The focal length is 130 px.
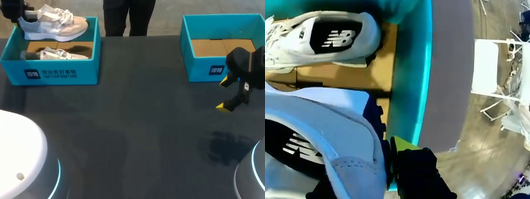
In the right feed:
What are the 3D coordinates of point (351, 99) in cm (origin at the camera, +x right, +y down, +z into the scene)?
(-4.0, 0.1, 11.2)

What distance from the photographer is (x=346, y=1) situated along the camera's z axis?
0.497ft

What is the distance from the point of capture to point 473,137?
5.043 ft

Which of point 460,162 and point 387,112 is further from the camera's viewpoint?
point 460,162

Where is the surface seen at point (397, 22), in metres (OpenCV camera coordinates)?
(0.002, -0.155, 0.239)

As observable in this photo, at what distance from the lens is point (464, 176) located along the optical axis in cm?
177.0

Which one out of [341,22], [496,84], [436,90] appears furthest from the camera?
[496,84]

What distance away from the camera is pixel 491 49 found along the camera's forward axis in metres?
0.786

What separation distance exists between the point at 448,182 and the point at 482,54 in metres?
1.860

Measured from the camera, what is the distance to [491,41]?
772 mm

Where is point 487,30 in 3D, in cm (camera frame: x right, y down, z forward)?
(118.5, -81.8, 123.9)

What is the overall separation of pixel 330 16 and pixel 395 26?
0.144 meters

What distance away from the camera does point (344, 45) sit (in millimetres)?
193

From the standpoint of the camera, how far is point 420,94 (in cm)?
15.2

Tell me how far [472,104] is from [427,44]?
4.938 feet

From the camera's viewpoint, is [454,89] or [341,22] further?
[454,89]

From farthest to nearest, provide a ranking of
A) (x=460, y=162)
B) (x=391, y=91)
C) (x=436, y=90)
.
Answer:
(x=460, y=162) → (x=436, y=90) → (x=391, y=91)

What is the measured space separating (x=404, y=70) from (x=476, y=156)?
2.155m

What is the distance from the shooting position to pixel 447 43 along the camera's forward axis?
0.297 metres

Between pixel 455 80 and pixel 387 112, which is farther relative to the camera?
pixel 455 80

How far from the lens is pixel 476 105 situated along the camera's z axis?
1.406m

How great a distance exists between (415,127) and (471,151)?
194.3 centimetres

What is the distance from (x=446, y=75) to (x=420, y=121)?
0.202 m
